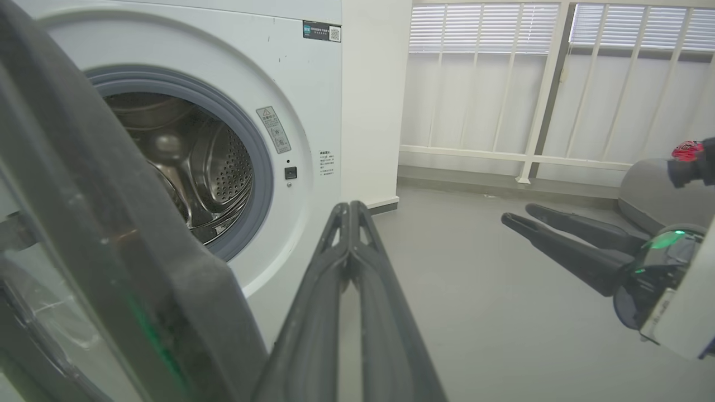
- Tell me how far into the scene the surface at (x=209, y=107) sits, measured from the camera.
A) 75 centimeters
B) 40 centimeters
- B
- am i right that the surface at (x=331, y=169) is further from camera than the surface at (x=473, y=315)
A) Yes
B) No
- B
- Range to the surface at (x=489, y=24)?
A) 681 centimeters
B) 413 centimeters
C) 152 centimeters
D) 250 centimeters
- C
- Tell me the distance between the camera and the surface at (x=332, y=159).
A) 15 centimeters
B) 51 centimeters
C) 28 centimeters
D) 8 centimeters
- B
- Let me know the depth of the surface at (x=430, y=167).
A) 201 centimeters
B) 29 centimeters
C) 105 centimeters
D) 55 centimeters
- A
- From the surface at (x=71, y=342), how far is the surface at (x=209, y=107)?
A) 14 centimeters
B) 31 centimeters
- B
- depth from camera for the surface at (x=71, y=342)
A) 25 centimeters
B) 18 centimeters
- A
